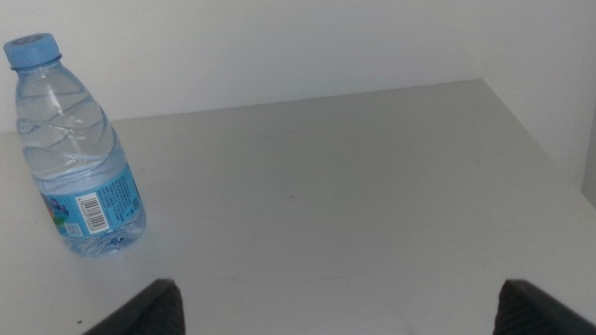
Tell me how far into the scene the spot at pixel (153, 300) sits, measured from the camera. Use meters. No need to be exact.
0.10 meters.
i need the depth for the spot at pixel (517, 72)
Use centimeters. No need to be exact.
62 centimeters.
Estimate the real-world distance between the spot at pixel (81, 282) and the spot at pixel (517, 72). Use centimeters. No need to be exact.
52 centimeters.
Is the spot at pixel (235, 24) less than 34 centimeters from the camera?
No.
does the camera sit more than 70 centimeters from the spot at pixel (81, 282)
No.
